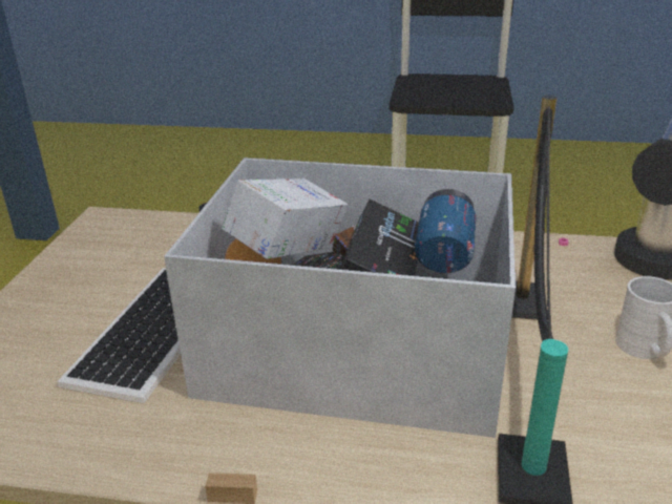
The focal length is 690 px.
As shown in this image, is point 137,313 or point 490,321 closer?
point 490,321

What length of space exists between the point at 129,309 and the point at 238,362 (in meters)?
0.289

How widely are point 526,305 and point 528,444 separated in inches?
13.25

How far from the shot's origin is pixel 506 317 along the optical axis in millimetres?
750

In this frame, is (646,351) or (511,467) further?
(646,351)

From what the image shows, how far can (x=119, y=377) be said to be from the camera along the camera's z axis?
92.8 cm

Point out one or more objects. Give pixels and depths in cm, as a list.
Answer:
- mug [646,318]: 93.2 cm
- block [231,488]: 75.3 cm
- box [382,243]: 90.5 cm
- jar [446,231]: 86.6 cm

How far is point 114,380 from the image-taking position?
0.922 meters

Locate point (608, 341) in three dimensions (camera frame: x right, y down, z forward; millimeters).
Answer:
(396, 131, 997)

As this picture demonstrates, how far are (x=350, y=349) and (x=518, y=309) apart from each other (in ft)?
1.147

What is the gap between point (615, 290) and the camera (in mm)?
1112

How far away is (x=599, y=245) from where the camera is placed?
1.238 meters

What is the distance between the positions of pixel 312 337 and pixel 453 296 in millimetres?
179

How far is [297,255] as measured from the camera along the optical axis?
1120 millimetres

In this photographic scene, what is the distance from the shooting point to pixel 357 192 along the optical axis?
3.415ft

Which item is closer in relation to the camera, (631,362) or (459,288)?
(459,288)

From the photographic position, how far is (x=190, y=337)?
2.816 ft

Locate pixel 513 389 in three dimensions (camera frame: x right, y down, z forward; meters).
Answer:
(0.237, 0.183, 0.915)
